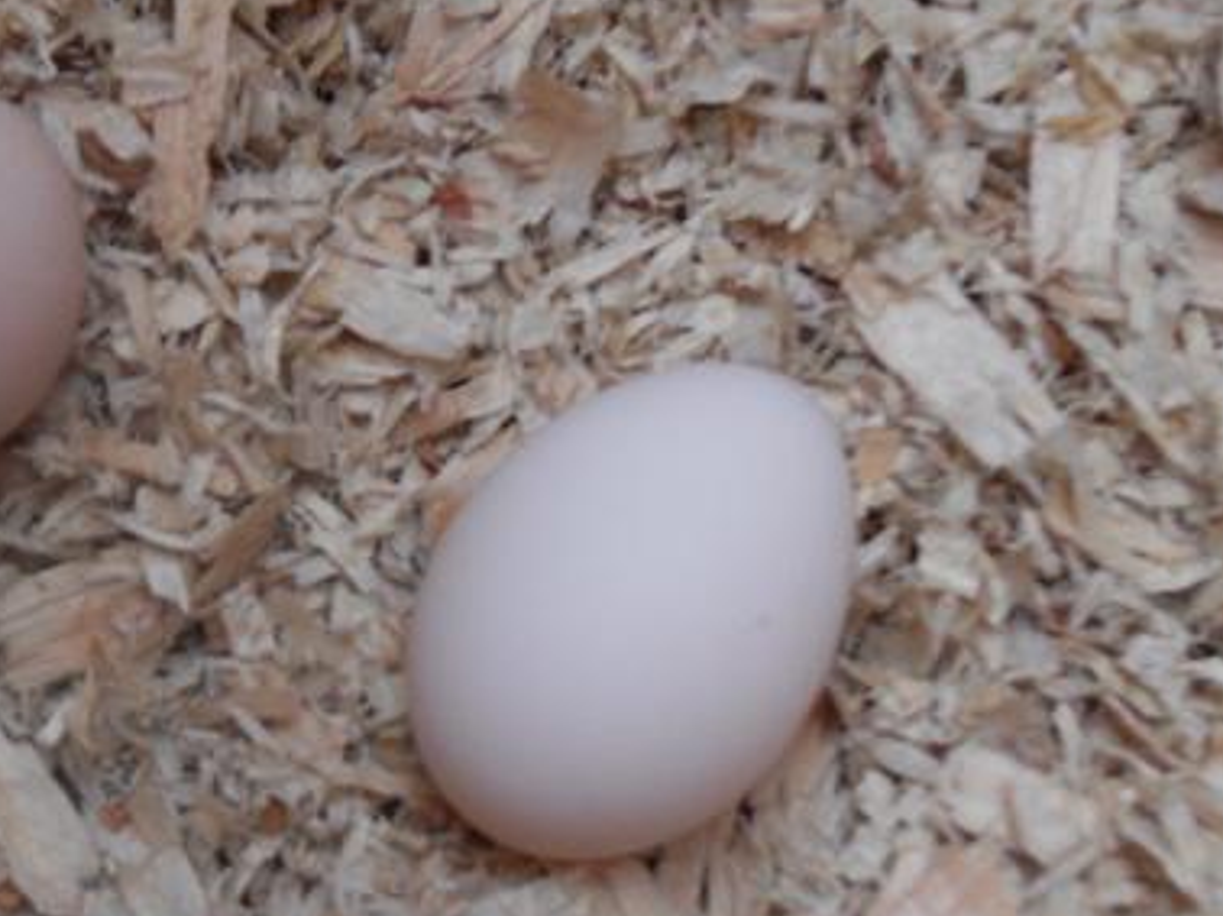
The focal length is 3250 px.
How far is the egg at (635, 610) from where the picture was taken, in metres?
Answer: Somewhere near 0.327 metres.
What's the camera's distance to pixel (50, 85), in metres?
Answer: The camera is 0.371 metres from pixel (50, 85).
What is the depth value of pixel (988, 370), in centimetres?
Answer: Maybe 35.2 centimetres.
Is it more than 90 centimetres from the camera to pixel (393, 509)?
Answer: No.
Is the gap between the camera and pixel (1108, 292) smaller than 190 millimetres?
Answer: No.
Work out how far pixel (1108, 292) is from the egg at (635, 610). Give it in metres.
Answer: approx 0.069 metres
